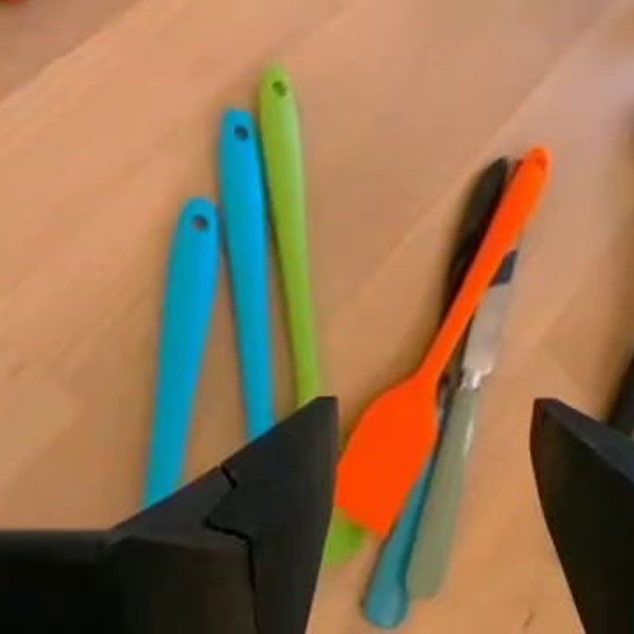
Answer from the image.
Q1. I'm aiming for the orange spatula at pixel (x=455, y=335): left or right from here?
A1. The orange spatula at pixel (x=455, y=335)? right.

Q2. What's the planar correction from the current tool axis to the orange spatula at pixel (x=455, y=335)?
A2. Move the gripper 1.0 in right and 1.6 in down.

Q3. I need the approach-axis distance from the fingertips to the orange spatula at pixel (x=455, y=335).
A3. Approx. 6.1 in.

